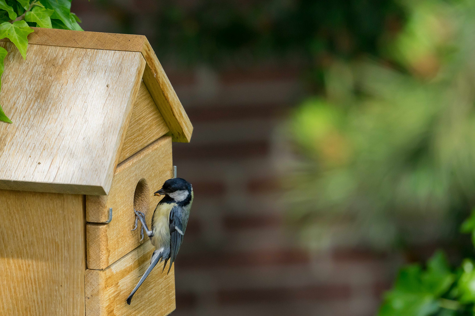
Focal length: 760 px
Prompt: Tell me the depth offset from the bird at (166, 224) to the spot at pixel (431, 61).
Response: 23.0 cm

Prompt: I'd like the distance from the camera to the spot at pixel (404, 120).
Response: 97.6 cm

Prompt: Work out how far the spot at pixel (158, 129) is from the camera's viewpoint.
Response: 72.8 cm

Prompt: Does the spot at pixel (450, 22) fall at a range of less than 60 cm from the camera?
Response: no

Prompt: how far between the bird at (166, 224) and the spot at pixel (158, 129)
Response: 9.2 cm

